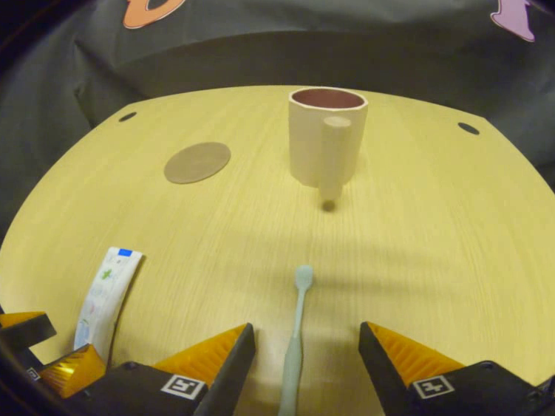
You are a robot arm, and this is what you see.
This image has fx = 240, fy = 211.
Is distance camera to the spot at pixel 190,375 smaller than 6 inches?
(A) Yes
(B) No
A

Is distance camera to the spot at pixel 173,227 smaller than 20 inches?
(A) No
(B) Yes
B

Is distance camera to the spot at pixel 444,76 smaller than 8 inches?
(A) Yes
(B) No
B

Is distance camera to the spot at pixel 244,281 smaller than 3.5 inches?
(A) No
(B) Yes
A

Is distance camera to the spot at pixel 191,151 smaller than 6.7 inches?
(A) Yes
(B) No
B

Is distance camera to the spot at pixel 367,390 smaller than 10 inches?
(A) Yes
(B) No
A

